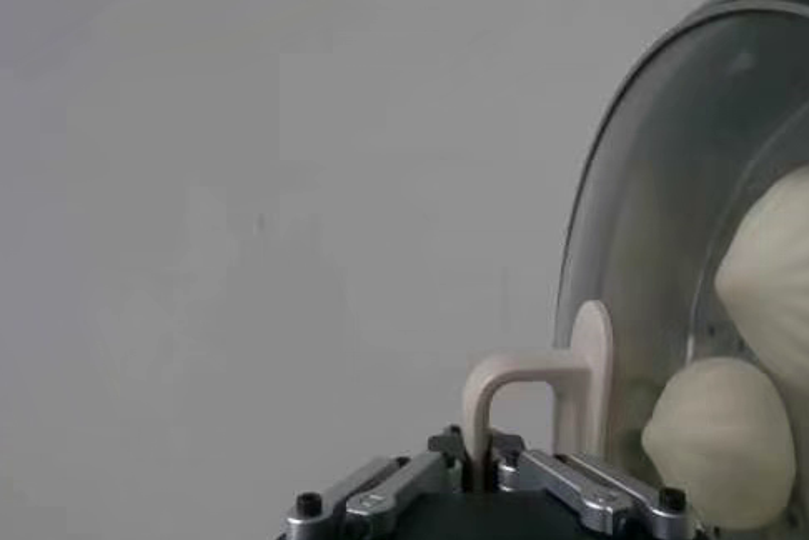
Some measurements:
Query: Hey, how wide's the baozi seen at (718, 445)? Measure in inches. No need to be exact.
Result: Approximately 2 in.
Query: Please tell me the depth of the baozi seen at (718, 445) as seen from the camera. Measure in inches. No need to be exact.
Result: Approximately 9 in.
